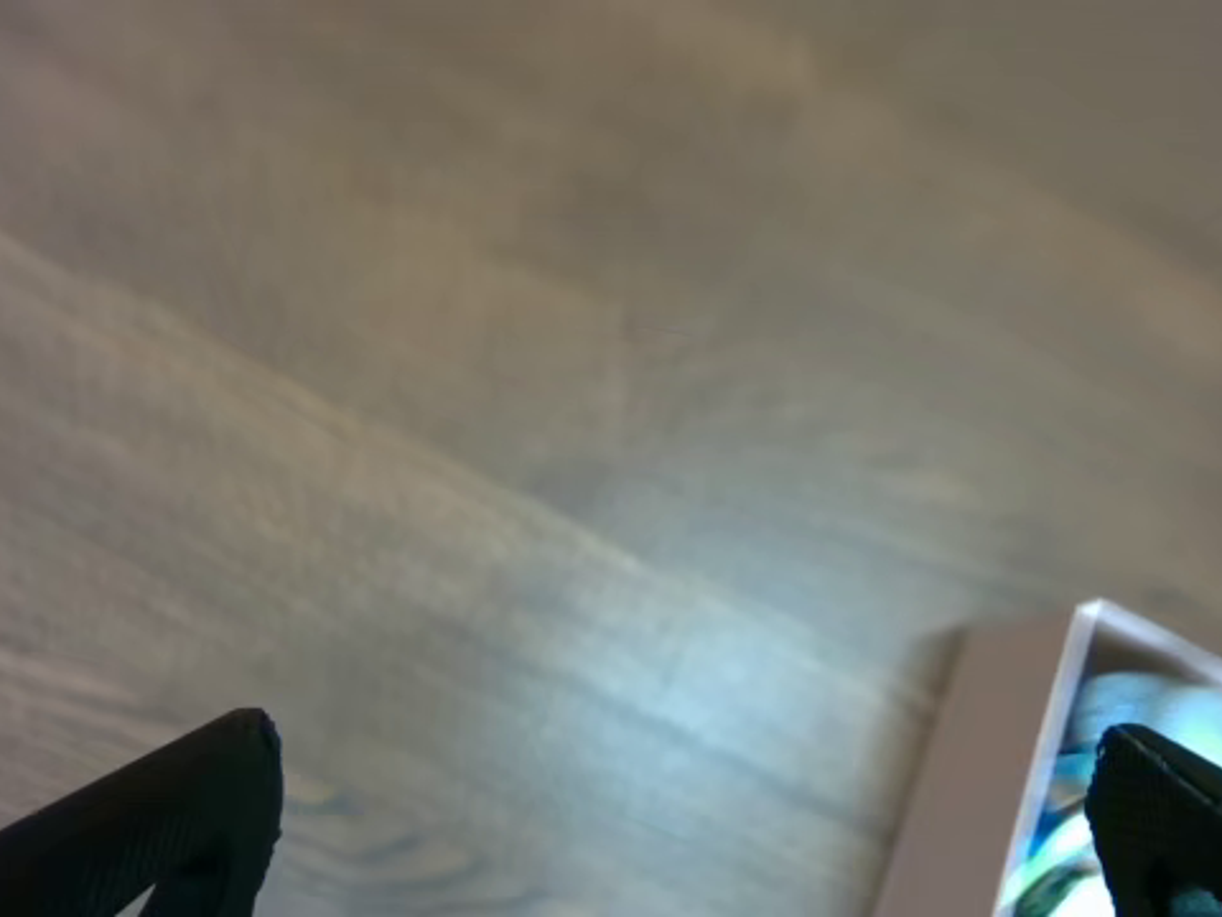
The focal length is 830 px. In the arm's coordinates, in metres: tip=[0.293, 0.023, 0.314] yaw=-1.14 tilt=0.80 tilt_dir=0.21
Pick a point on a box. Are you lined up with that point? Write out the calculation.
Box: pixel (1027, 661)
Spot straight below the gripper: (537, 735)
Offset right in the picture ≈ 0.216 m
Offset up in the picture ≈ 0.035 m
Picture right, in the arm's axes = (cos(yaw), sin(yaw)) = (cos(-1.14), sin(-1.14)) = (0.418, -0.909)
Picture up, in the arm's axes = (-sin(yaw), cos(yaw)) = (0.909, 0.418)
Move = offset right × picture right + offset up × picture up = 0.216 × (0.418, -0.909) + 0.035 × (0.909, 0.418) = (0.122, -0.182) m
Goal = tip + move = (0.293, 0.023) + (0.122, -0.182) = (0.415, -0.159) m
Length of the move = √(0.122² + (-0.182)²) = 0.219 m
Lined up (within 0.02 m)? 0.219 ≥ 0.02, so no
